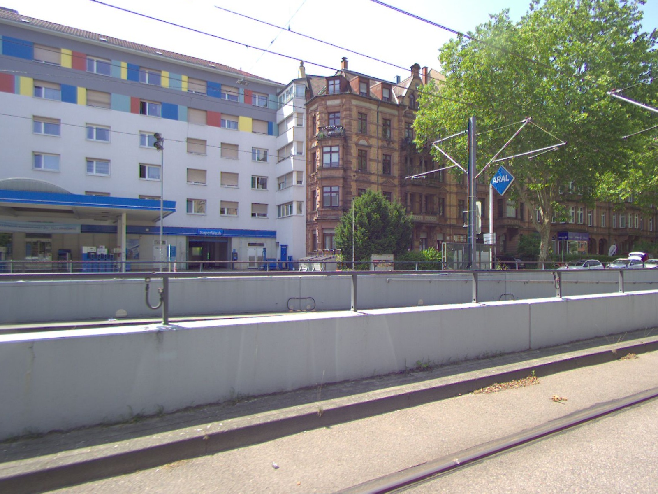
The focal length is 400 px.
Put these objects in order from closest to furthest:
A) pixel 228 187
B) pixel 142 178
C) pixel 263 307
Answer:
pixel 263 307 < pixel 142 178 < pixel 228 187

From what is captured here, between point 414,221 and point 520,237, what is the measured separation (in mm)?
14595

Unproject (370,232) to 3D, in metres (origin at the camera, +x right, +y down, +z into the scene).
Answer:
(3.25, -1.09, 31.56)

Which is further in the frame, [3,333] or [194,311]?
[194,311]

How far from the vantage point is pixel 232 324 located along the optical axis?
10947 millimetres

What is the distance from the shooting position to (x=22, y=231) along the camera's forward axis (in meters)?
32.8

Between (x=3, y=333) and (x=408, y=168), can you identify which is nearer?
(x=3, y=333)

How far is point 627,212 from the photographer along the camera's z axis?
61151 millimetres

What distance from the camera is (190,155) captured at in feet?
128

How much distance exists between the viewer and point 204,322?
10597mm

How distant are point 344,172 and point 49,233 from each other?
2520 cm

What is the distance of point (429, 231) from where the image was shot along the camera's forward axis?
137ft

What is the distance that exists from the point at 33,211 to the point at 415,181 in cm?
3289

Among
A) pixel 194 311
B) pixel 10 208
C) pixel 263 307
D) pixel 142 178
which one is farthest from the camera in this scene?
pixel 142 178

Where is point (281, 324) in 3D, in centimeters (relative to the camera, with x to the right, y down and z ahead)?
(-136, 213, 1162)

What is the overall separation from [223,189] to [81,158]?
12.1 m

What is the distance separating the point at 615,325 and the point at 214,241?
141 ft

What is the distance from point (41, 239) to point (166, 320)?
3034 cm

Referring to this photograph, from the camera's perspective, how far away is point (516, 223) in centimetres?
4727

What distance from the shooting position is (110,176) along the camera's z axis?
118 feet

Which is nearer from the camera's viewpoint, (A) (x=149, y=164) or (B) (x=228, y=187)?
(A) (x=149, y=164)

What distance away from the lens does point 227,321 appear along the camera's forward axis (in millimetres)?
10944

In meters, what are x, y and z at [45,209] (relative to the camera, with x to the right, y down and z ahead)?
(-22.08, -2.83, 32.09)
